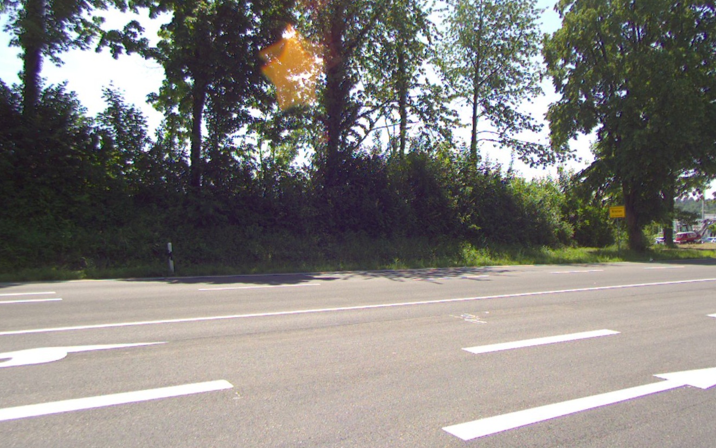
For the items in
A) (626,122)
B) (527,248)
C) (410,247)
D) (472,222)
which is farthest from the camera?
(626,122)

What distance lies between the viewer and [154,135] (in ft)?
69.6

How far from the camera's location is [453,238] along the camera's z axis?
89.0 feet

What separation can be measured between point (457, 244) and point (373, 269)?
10960mm

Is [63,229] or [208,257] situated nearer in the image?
[63,229]

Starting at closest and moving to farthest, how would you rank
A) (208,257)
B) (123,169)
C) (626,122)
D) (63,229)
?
(63,229), (208,257), (123,169), (626,122)

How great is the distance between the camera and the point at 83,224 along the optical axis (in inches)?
677

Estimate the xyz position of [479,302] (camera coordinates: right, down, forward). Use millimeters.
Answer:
(2230, 1392, 9970)

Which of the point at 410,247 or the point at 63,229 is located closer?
the point at 63,229

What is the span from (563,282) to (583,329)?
19.8 feet

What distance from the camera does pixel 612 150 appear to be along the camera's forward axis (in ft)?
118

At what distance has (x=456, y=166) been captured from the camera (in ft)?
104

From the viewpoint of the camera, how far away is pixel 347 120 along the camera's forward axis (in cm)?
2624

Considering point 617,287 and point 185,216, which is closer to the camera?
point 617,287

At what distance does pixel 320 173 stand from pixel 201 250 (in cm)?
755

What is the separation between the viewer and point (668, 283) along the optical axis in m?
13.9

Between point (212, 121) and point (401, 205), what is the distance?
30.9 ft

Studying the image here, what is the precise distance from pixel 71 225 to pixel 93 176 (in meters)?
1.96

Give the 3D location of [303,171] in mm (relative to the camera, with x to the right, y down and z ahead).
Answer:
(-2447, -2271, 23839)

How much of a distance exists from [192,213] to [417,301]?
39.0 ft

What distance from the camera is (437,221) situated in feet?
89.4

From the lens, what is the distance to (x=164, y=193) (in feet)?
64.4

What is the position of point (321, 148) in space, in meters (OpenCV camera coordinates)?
(-1.67, -3.27, 23.94)
